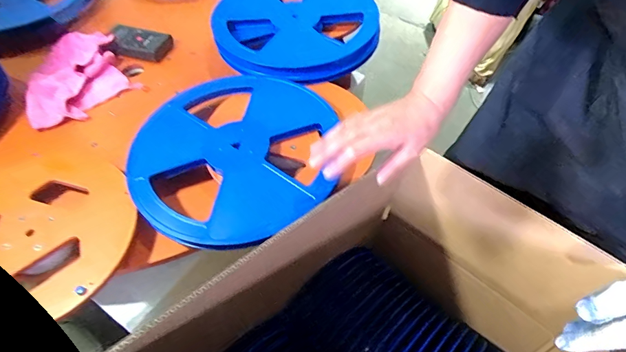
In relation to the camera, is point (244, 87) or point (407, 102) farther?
point (244, 87)

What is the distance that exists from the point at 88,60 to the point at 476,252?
79.7cm

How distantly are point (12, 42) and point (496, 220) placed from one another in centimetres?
99.8

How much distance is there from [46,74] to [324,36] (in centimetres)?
53.0

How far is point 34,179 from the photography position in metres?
0.588

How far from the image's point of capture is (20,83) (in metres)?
0.776

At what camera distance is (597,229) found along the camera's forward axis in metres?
0.536

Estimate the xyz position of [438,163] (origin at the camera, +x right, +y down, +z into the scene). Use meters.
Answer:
(0.199, -0.019, 0.623)

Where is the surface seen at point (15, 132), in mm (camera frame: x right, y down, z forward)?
(-505, -74, 665)

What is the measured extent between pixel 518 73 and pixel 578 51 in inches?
3.13

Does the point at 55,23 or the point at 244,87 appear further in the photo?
the point at 55,23

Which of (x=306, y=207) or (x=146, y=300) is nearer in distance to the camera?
(x=306, y=207)

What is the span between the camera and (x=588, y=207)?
1.762ft

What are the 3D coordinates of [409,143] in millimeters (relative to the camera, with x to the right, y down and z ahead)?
(113, -38, 458)

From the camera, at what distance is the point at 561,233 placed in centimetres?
56.0

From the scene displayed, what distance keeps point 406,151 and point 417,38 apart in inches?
52.05

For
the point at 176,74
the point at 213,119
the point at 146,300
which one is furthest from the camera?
the point at 176,74

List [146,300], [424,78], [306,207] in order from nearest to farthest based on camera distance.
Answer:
[424,78] < [306,207] < [146,300]

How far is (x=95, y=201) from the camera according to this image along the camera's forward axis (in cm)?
57.8

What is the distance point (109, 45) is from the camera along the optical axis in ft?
2.539

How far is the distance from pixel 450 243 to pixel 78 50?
2.591ft

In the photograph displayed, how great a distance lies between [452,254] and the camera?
706 millimetres

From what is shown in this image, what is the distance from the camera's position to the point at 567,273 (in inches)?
22.39
